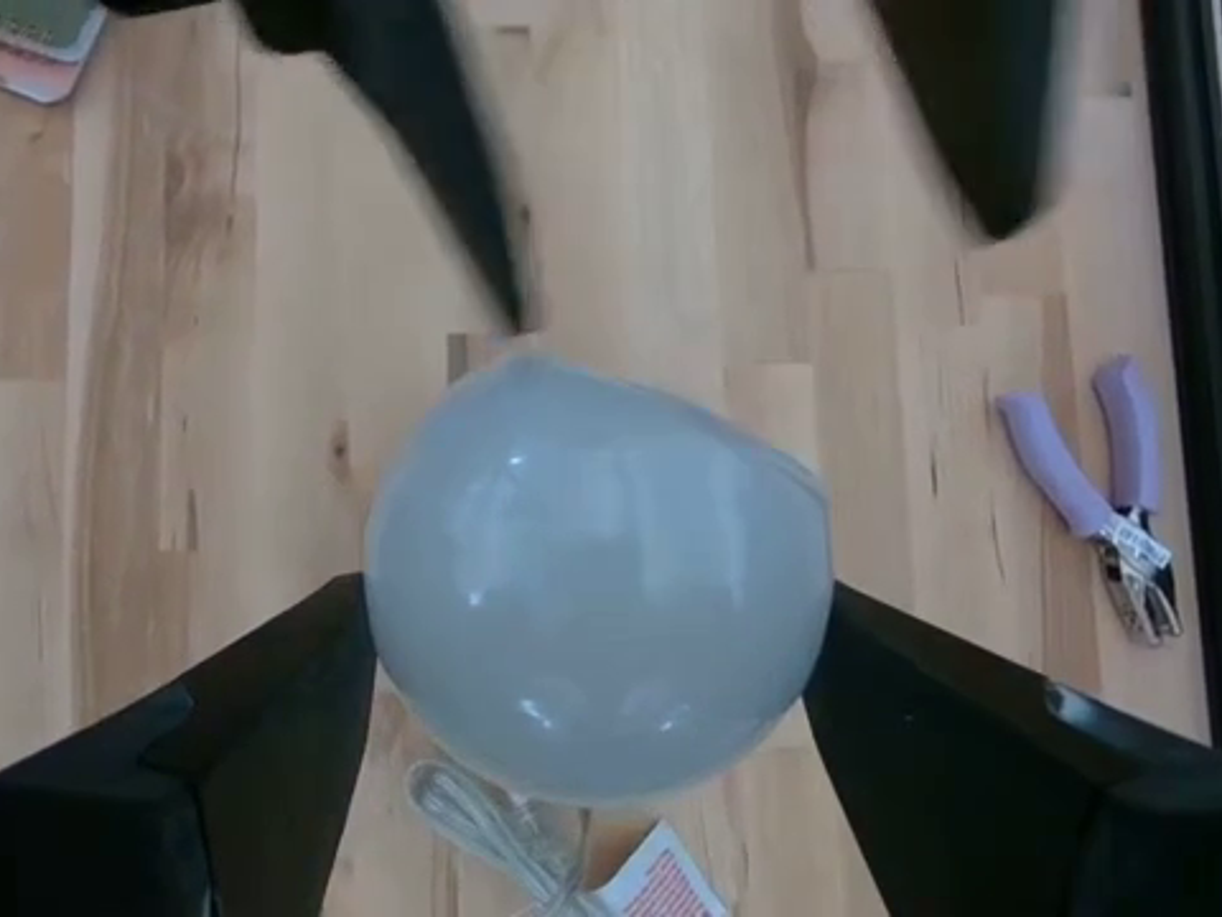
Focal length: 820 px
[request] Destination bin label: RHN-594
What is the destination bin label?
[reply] RHN-594
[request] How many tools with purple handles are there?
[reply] There is one tool with purple handles.
[request] Not the length, the width: how wide is the object near 596,607? Answer in a sentence.
[reply] The object near 596,607 is approximately 5.4 centimeters in width.
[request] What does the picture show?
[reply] A dark gripper is around a shiny, rounded, pale grey object above a wooden surface.
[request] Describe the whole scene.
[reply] A rounded, glossy grey object sits between the dark jaws of a gripper over a light wooden surface. A hand tool with purple handles lies to the right, and a bundled clear cord with a white tag showing red print is at the bottom. Part of some rounded-corner green and pink items shows in the top left corner.
